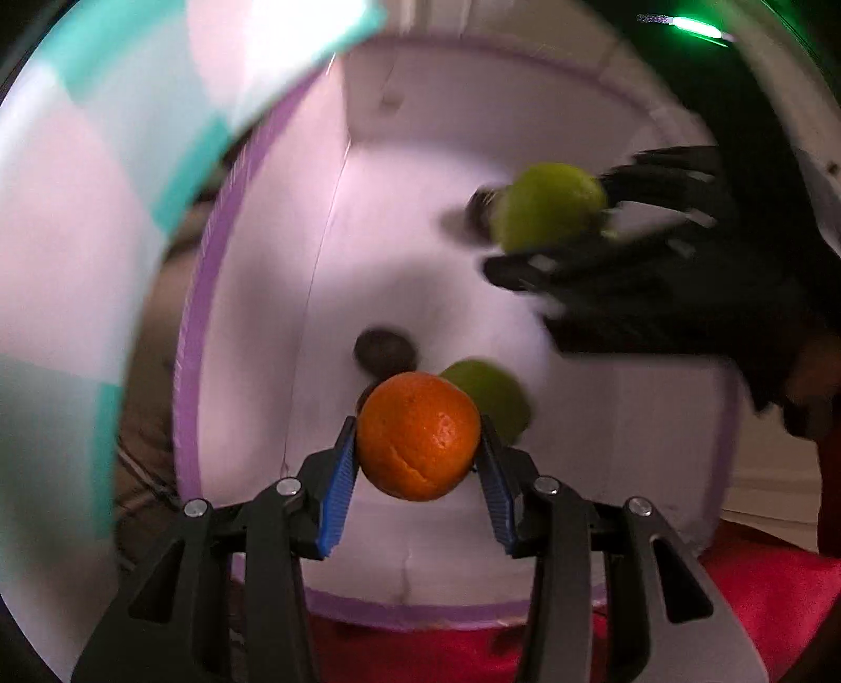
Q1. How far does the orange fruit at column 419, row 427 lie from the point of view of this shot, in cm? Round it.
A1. about 10 cm

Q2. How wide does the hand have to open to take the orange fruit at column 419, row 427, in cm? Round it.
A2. about 4 cm

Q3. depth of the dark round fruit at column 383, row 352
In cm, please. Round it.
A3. about 18 cm

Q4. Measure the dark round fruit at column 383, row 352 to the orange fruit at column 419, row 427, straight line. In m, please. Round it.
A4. about 0.09 m

